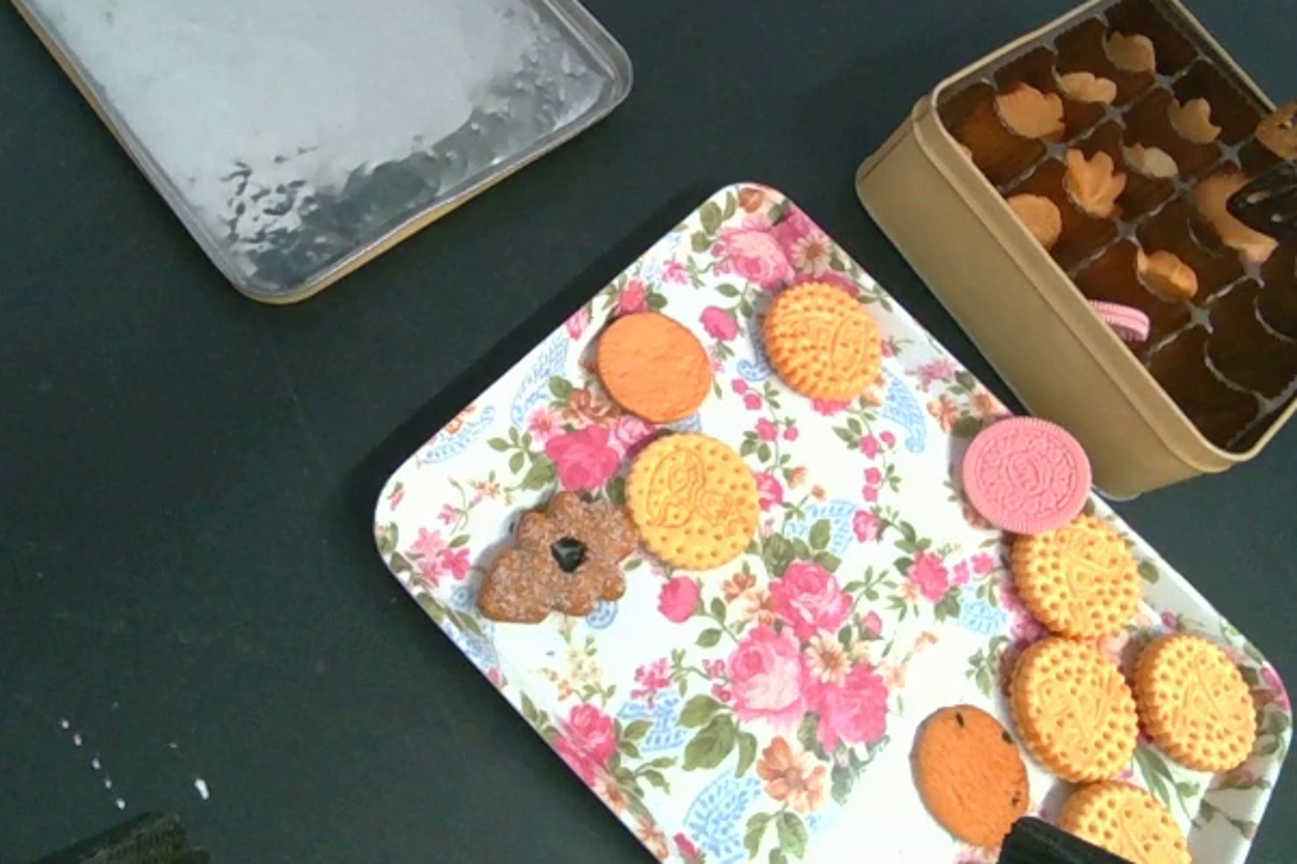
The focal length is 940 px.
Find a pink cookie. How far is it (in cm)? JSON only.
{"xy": [1026, 475], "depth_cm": 35.6}
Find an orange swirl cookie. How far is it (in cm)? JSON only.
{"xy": [824, 345], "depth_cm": 35.5}
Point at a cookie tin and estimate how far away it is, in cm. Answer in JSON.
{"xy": [315, 35], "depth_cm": 36.2}
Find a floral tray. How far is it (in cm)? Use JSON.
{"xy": [729, 701], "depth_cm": 30.3}
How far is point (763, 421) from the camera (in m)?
0.35
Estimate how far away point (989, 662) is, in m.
0.33
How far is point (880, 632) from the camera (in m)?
0.33
